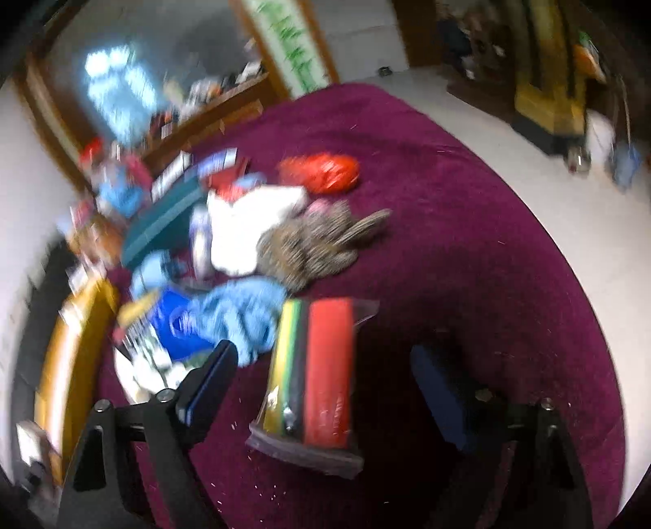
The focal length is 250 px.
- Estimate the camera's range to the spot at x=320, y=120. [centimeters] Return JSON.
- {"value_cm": 38.5}
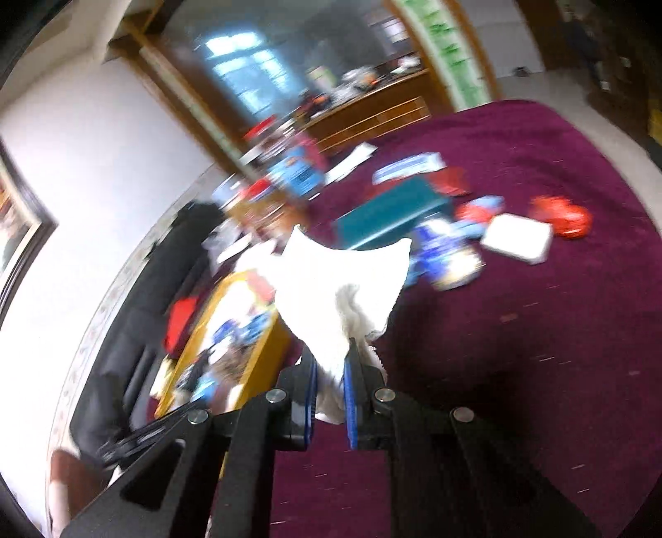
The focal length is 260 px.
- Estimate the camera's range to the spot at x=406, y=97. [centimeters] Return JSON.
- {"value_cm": 90.1}
